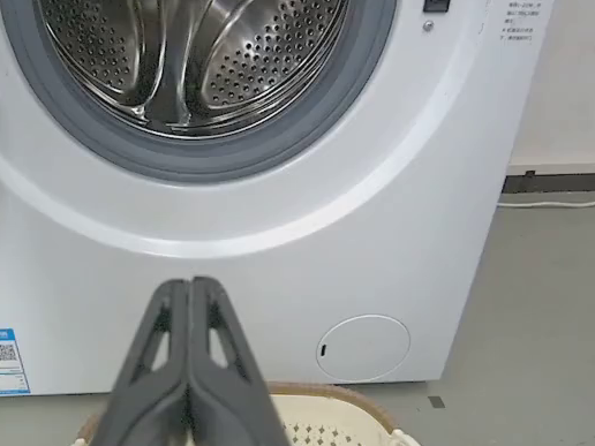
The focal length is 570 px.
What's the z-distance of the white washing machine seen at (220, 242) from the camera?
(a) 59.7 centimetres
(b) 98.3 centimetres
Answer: (a)
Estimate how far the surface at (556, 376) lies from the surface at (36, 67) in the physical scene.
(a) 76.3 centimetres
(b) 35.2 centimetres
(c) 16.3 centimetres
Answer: (a)
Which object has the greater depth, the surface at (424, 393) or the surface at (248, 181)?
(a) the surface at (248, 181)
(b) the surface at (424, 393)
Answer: (b)
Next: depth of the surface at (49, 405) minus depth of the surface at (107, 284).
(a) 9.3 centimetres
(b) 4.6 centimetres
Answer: (a)
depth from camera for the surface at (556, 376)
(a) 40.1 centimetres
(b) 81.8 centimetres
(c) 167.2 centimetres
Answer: (b)
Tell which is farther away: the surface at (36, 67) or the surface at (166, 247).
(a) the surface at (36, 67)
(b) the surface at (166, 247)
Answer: (b)
